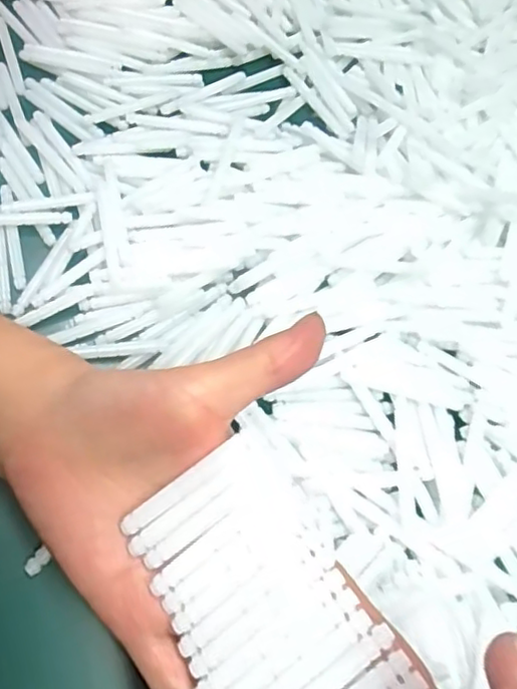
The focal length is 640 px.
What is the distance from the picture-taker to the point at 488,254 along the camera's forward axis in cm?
35.9

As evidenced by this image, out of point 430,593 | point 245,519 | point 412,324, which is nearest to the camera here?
point 245,519

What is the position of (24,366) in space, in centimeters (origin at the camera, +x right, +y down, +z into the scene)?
(-9.3, 0.8, 24.7)

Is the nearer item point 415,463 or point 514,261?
point 415,463

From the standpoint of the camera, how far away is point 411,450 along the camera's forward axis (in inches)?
12.85

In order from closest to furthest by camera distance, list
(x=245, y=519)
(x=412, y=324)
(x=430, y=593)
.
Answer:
(x=245, y=519) → (x=430, y=593) → (x=412, y=324)

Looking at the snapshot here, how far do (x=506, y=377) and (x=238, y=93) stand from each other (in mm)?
209

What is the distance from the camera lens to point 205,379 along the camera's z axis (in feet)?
0.74

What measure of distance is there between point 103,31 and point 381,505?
29.3cm

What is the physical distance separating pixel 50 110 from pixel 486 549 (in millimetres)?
301

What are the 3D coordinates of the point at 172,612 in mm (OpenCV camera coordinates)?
(-31, 85, 232)

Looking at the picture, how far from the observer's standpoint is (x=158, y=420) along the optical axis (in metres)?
0.23

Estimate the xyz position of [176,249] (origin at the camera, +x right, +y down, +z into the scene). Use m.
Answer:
(-0.043, -0.050, 0.322)

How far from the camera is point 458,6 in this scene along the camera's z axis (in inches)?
15.71

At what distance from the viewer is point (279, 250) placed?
33.7cm

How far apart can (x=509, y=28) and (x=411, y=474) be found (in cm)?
28.1

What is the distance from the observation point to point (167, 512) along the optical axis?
0.768 ft

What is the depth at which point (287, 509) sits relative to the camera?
9.14 inches

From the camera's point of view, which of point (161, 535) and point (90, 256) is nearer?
point (161, 535)

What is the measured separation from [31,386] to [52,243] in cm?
9.9

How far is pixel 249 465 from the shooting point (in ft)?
0.76

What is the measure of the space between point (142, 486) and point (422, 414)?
0.15m

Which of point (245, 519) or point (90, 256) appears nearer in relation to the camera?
point (245, 519)
